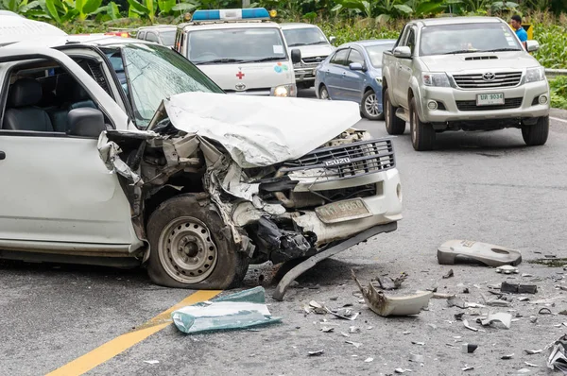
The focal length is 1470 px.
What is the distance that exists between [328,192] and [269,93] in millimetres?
13422

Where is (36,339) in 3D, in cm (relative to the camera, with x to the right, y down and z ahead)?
(-146, 90, 866)

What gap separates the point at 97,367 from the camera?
7817 mm

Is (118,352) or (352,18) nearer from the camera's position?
(118,352)

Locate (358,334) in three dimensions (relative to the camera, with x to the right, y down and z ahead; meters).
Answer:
(0.43, 0.85, 8.49)

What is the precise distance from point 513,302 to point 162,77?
149 inches

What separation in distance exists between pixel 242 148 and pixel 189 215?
0.67 m

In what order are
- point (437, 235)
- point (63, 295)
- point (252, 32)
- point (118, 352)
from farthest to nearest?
point (252, 32), point (437, 235), point (63, 295), point (118, 352)

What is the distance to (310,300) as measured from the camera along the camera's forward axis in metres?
9.70

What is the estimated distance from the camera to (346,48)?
3129 cm

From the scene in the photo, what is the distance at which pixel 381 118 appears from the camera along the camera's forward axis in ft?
97.9

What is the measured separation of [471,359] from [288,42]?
3205 cm

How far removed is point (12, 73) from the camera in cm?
1128

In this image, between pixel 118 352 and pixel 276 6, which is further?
pixel 276 6

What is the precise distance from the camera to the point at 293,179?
1008 cm

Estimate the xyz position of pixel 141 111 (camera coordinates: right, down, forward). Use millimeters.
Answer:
(-1062, -575, 10952)

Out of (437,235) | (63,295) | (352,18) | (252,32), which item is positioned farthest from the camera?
(352,18)

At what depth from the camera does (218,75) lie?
935 inches

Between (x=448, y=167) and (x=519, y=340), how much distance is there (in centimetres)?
1174

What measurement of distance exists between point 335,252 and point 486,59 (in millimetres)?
12361

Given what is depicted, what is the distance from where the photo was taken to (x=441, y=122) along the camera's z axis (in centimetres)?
2186

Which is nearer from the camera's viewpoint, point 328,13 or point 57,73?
point 57,73

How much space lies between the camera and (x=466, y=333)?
8468 millimetres
